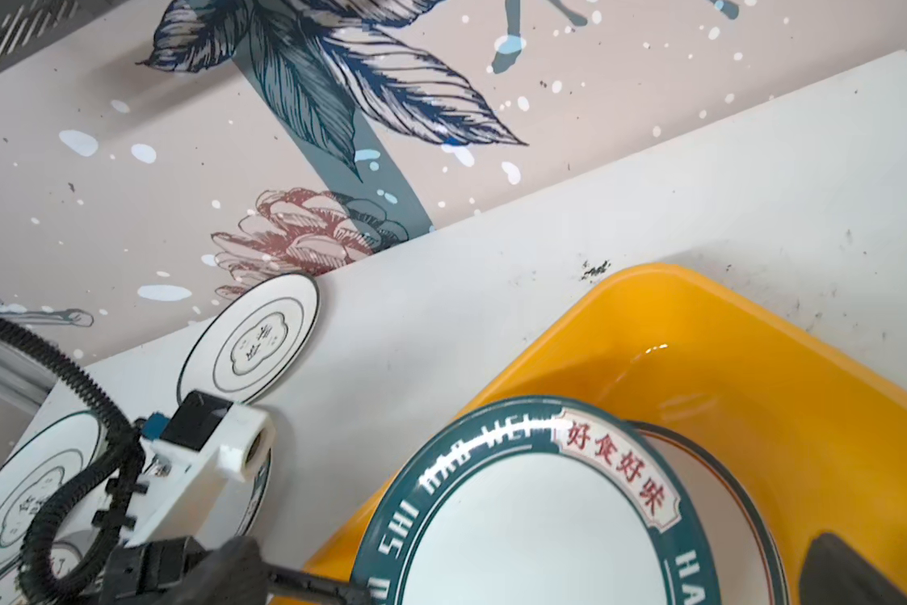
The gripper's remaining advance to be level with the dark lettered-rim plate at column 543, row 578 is 104 millimeters.
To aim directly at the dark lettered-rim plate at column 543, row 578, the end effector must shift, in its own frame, down.
